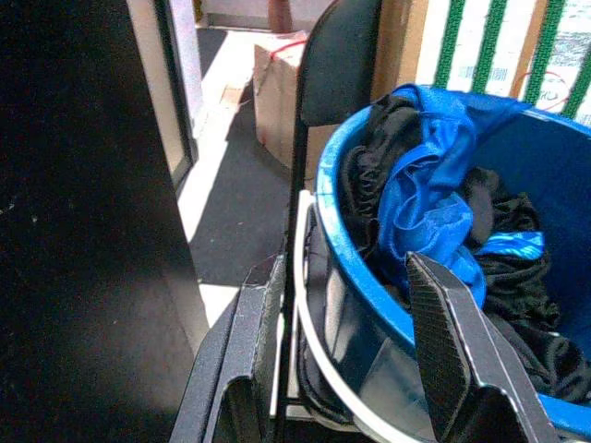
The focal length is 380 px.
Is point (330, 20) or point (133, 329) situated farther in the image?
point (330, 20)

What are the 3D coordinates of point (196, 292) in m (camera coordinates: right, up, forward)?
(-0.177, -0.125, 0.637)

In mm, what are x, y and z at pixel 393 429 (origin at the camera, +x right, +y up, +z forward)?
(69, -157, 279)

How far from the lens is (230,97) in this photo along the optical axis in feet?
4.841

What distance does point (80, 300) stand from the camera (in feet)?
0.891

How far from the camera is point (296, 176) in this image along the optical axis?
1.810 feet

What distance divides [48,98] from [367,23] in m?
0.372

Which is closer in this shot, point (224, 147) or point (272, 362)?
point (272, 362)

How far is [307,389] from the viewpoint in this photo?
46.8cm

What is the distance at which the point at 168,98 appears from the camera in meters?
1.020

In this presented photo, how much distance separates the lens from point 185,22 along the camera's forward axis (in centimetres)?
102.7

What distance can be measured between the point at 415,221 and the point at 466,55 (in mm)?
209

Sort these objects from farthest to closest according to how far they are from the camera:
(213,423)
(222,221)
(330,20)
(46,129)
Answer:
(222,221) > (330,20) > (46,129) > (213,423)

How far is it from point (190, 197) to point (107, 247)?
82.1 centimetres

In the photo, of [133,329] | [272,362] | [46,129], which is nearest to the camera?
[272,362]

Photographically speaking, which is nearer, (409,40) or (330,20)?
(409,40)

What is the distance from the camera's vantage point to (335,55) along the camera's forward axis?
476 millimetres

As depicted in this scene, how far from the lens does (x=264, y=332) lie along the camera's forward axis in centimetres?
7.9

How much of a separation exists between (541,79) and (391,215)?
0.840ft

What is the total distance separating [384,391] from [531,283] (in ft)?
0.677

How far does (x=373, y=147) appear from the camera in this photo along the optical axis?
305 mm

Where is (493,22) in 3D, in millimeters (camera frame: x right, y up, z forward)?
(190, 193, 371)

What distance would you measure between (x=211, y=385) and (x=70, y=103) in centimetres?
24.5
